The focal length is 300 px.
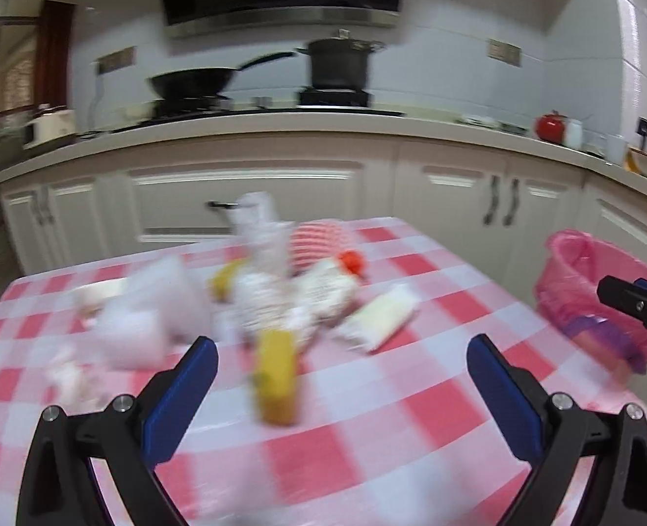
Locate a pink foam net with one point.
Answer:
[317,238]

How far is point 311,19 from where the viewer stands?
86.9 cm

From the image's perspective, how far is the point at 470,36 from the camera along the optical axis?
2.875 ft

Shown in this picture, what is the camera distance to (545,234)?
0.699m

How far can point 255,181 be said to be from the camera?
0.662 meters

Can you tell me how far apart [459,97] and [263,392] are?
4.219ft

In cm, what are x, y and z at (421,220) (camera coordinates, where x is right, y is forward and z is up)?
(23.5, 69.6, 10.3)

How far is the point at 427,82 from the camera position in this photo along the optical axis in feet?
3.300

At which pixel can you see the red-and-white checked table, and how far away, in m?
(393, 447), 0.189 m

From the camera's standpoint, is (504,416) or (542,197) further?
(542,197)

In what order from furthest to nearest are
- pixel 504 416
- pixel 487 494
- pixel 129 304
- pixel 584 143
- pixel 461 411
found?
pixel 584 143 → pixel 129 304 → pixel 461 411 → pixel 487 494 → pixel 504 416

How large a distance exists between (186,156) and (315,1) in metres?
0.736

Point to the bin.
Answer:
[594,285]

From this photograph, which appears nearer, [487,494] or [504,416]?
[504,416]

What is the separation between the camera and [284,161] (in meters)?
0.638

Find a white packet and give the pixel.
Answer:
(383,319)

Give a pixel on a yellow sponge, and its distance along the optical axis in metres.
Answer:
(275, 373), 0.190 metres

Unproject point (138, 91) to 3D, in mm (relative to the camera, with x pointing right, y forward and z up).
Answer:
(-851, 1013, 759)

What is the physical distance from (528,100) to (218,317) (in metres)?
1.461

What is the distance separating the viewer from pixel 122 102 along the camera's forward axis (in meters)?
1.032

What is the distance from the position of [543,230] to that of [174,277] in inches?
34.82

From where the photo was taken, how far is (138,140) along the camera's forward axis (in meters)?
0.583
